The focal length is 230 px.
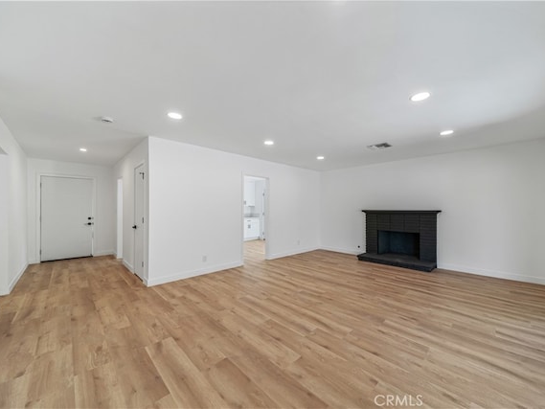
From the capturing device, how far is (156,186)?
3.93 meters

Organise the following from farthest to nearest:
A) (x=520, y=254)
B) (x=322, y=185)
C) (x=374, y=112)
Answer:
(x=322, y=185) → (x=520, y=254) → (x=374, y=112)

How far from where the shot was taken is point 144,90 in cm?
230

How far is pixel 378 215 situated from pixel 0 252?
688 cm

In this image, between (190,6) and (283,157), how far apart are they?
4026 mm

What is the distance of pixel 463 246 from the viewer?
4.40m

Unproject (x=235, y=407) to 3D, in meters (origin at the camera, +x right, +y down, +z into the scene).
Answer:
(-0.23, 1.31, 1.50)

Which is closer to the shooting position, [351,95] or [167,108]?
[351,95]

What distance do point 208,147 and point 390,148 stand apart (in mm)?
3508

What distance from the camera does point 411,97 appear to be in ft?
7.42

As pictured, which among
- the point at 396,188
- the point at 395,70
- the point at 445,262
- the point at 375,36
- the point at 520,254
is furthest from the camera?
the point at 396,188

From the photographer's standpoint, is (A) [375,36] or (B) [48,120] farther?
(B) [48,120]

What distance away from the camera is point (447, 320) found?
2488 mm

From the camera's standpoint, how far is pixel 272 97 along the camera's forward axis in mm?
2349

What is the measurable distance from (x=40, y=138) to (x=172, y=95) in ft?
10.9

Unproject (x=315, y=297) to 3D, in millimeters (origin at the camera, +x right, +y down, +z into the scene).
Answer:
(636, 1336, 3262)

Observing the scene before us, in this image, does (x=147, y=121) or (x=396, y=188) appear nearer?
(x=147, y=121)

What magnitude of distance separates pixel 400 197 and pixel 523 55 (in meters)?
4.07

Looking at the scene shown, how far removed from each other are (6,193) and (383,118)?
5.79 m

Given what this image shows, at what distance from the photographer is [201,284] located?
388cm

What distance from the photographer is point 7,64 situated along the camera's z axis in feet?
6.35

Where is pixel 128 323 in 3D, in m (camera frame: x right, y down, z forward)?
(-1.58, 1.32, 2.65)

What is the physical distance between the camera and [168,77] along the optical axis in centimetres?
205
